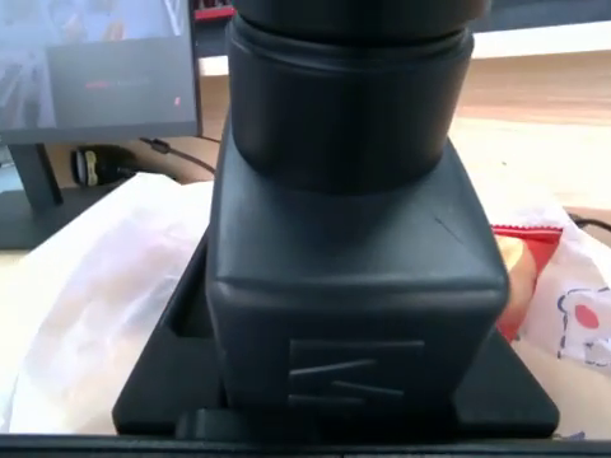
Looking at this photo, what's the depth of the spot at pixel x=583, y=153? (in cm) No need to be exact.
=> 41 cm.
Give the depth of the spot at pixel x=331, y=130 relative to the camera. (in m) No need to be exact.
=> 0.05 m.
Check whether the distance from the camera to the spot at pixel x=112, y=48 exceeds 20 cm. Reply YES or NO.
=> YES.
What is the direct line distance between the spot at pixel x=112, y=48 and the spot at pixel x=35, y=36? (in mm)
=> 92 mm.
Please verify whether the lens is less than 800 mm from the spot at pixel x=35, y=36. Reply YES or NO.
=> YES.
